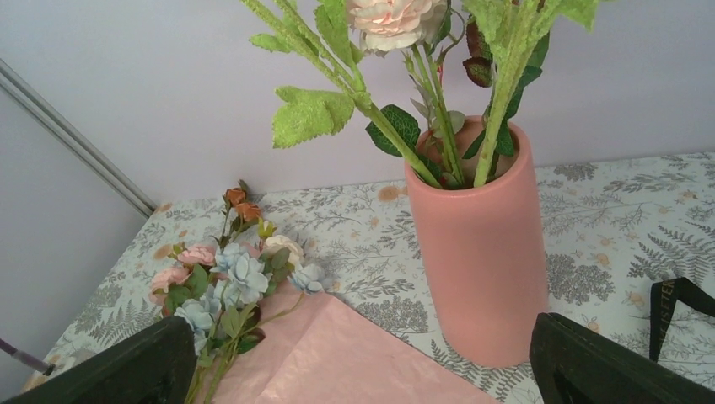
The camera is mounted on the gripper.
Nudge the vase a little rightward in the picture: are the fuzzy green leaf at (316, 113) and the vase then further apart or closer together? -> further apart
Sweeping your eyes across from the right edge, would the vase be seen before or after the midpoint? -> before
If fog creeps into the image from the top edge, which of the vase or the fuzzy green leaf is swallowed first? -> the fuzzy green leaf
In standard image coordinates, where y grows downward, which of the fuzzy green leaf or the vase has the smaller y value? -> the fuzzy green leaf
